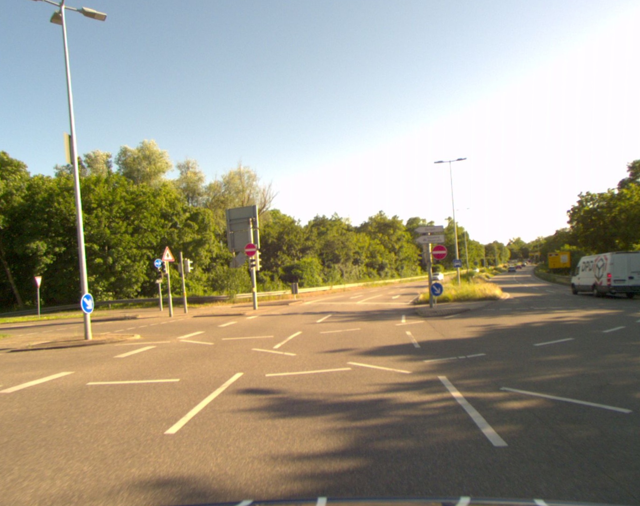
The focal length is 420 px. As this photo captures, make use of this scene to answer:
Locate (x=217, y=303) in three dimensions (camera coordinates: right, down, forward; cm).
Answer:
(-813, 406, 3308)

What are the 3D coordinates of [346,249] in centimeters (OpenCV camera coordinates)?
(373, -27, 6067)

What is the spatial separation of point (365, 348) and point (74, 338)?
1065 centimetres

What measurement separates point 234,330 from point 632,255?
2036 cm

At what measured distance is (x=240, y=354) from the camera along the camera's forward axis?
397 inches

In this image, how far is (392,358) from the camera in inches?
350

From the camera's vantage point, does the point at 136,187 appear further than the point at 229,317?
Yes

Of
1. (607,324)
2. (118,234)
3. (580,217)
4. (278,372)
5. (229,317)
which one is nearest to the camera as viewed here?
(278,372)

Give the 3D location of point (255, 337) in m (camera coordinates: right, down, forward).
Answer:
(-2.04, 2.65, 12.98)

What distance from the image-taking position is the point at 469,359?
8.53 m

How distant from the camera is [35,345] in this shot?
13.5 meters

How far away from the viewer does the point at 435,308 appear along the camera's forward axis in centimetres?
2007

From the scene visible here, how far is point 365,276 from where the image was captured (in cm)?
6744

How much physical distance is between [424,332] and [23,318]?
28924 mm

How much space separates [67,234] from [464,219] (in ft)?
158

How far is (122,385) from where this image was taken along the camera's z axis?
23.8 feet

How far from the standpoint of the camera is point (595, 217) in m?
39.5

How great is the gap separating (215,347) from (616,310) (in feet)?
48.9

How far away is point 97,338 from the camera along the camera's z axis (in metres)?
13.6

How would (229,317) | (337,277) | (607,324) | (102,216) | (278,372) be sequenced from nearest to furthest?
(278,372) → (607,324) → (229,317) → (102,216) → (337,277)

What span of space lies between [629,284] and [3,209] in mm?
44936

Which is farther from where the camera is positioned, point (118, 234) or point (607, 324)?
point (118, 234)

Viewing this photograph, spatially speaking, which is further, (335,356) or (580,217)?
(580,217)
